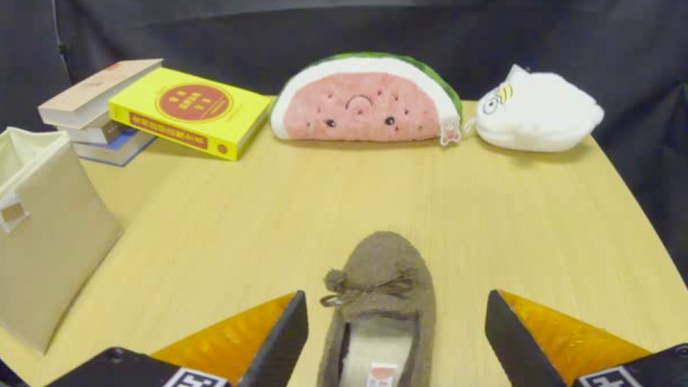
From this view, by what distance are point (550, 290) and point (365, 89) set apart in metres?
0.40

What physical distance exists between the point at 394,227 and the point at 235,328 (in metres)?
0.31

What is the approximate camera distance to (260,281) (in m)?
0.37

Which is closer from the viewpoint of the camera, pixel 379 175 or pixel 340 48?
pixel 379 175

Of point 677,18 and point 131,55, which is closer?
point 677,18

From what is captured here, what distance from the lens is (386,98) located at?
1.691 ft

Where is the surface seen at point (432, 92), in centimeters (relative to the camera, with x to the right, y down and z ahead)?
(12.9, -16.9, 50.8)

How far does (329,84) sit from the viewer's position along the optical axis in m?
0.53

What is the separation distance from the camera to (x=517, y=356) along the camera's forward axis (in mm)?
108

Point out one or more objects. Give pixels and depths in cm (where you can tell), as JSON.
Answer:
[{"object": "watermelon slice", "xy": [366, 103], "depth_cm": 52.2}, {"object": "white soft toy", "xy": [536, 113], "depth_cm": 44.7}, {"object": "box", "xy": [21, 238]}, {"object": "yellow book", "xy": [192, 110], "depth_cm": 58.1}, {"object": "light wooden table", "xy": [532, 232], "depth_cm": 37.2}]

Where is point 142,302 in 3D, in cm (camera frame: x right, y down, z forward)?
(-22.6, 14.6, 34.3)

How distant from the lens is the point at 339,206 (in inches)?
17.97

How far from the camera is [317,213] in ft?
1.48

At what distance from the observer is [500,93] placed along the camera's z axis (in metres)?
0.49

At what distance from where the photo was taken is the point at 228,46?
81.7 cm

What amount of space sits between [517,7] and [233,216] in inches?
28.51

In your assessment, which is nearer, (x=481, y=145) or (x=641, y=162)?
(x=481, y=145)

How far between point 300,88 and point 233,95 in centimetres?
18.3
